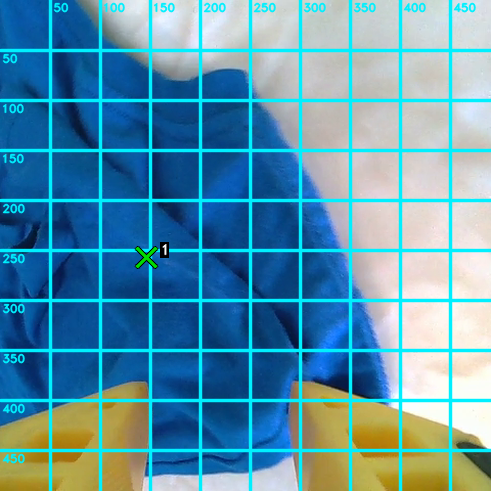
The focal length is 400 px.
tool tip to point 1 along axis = 72 mm
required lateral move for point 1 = left
